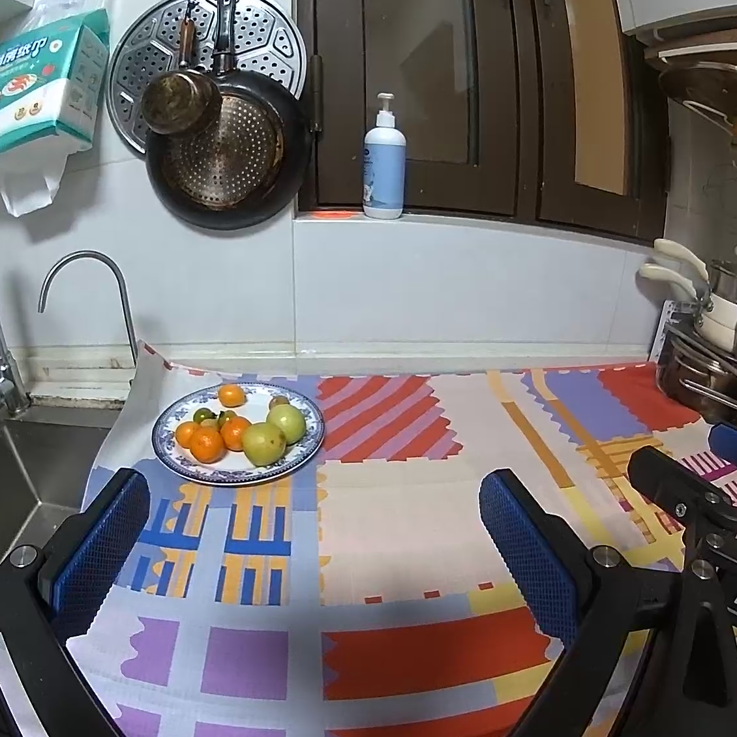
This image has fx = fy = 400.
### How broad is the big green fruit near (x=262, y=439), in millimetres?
~48 mm

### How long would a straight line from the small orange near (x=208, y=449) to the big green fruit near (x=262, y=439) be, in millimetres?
~67 mm

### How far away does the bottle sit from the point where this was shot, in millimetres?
~490 mm

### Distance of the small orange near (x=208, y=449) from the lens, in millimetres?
~434 mm

